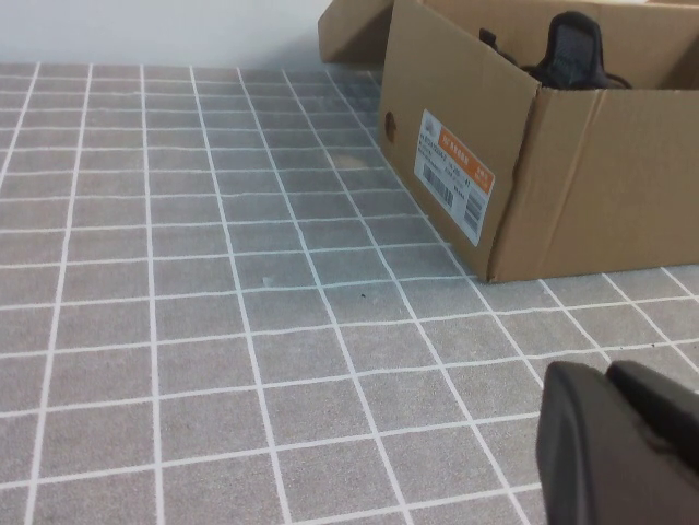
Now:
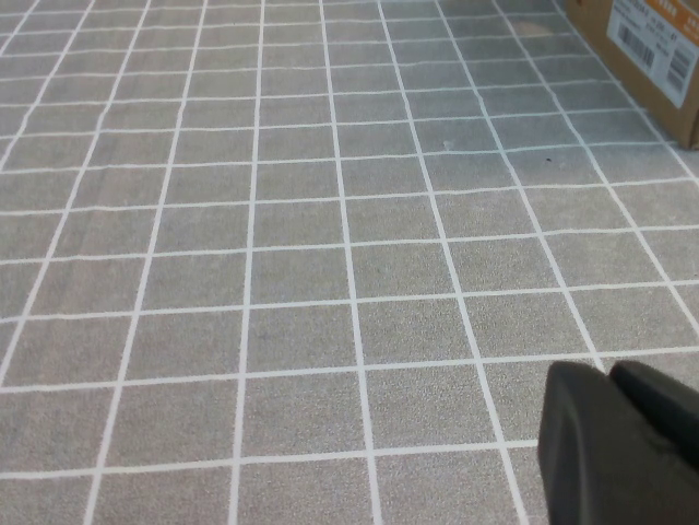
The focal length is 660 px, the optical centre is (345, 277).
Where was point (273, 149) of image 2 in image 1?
[80, 288]
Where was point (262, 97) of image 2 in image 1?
[73, 229]
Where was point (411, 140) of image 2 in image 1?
[230, 276]
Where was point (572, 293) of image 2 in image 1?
[383, 439]
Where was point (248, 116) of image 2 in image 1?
[55, 250]
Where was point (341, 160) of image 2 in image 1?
[155, 299]
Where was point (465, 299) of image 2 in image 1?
[279, 453]
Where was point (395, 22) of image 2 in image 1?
[220, 151]
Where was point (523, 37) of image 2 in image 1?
[342, 170]
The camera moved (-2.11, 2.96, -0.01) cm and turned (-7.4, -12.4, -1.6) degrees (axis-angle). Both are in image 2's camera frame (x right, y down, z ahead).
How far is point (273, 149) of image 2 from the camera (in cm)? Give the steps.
Same point in image 1: (80, 288)
Lens distortion: small
Corrected for the turn = (80, 288) rotated by (7.4, 12.4, 1.6) degrees = (235, 199)
Shift in y = 199 − 149 = 50 px
Pixels from centre = 199 − 277 = -78 px
Depth = (focal length × move down − pixels from centre × move ahead) ÷ shift = (660 × 2.96 − (-78) × (-0.01)) ÷ 50 = (1953.6 − 0.78) ÷ 50 = 1952.82 ÷ 50 = 39.1 cm
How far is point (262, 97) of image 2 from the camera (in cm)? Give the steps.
Same point in image 1: (73, 229)
Lens distortion: small
Corrected for the turn = (73, 229) rotated by (7.4, 12.4, 1.6) degrees = (228, 142)
Shift in y = 142 − 97 = 45 px
Pixels from centre = 142 − 277 = -135 px
Depth = (focal length × move down − pixels from centre × move ahead) ÷ shift = (660 × 2.96 − (-135) × (-0.01)) ÷ 45 = (1953.6 − 1.35) ÷ 45 = 1952.25 ÷ 45 = 43.4 cm
